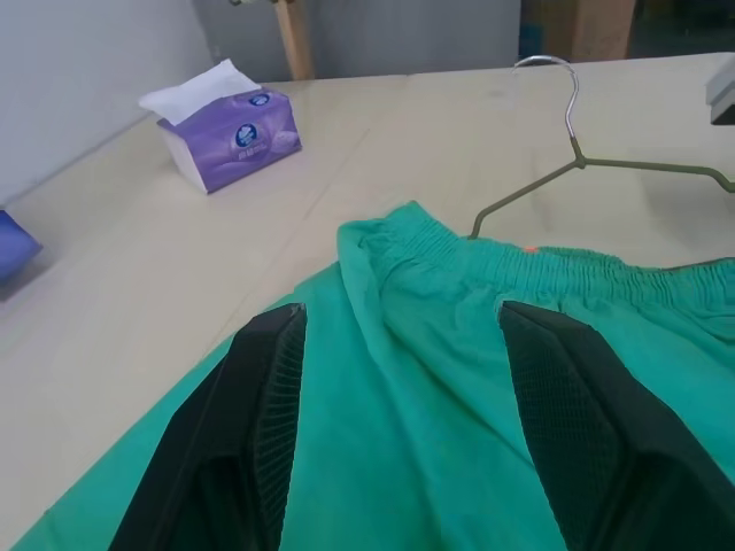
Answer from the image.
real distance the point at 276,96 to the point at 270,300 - 25 centimetres
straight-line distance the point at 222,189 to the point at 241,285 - 17 centimetres
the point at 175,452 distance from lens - 6 centimetres
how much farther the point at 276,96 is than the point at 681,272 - 22 centimetres
